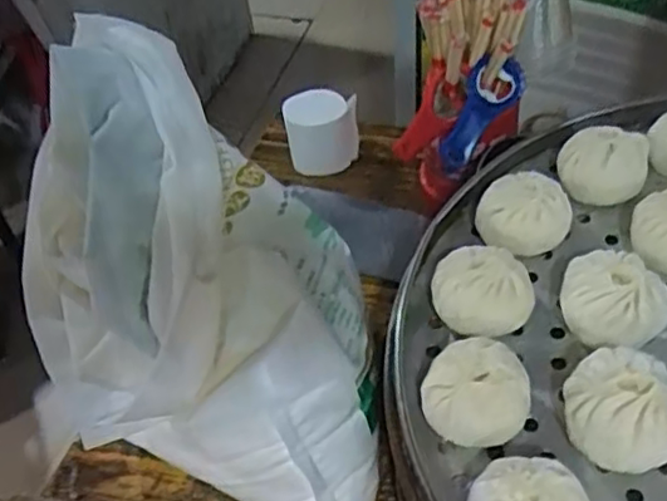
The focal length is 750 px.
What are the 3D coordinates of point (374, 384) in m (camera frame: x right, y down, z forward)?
(0.032, 0.104, 0.578)

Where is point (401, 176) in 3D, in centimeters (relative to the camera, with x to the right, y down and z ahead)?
(7.5, -8.2, 82.4)

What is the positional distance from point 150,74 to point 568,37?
13.75 inches

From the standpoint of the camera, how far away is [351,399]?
0.54 m

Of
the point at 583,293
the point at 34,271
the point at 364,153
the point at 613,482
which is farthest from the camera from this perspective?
the point at 364,153

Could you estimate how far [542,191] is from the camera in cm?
52.5

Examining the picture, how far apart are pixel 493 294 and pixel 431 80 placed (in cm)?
25.2

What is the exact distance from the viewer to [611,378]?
41.5 cm

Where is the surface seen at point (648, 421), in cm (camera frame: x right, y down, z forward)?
(17.1, 9.3, 39.8)

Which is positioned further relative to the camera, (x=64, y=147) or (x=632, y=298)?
(x=64, y=147)

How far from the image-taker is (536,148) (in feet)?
1.98

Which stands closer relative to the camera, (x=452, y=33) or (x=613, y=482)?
(x=613, y=482)

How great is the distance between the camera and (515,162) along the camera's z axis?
60.5cm

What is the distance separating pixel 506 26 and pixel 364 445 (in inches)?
13.65

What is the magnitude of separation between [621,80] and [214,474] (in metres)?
0.84

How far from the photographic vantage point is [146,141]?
0.46 meters

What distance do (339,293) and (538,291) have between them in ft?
0.49

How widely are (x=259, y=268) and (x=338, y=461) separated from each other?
15.6 centimetres

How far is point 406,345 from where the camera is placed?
0.50 meters

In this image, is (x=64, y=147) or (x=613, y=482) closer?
(x=613, y=482)

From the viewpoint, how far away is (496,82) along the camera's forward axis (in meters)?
0.63

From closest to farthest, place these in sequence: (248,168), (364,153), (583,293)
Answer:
(583,293) < (248,168) < (364,153)

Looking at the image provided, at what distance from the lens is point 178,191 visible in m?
0.45
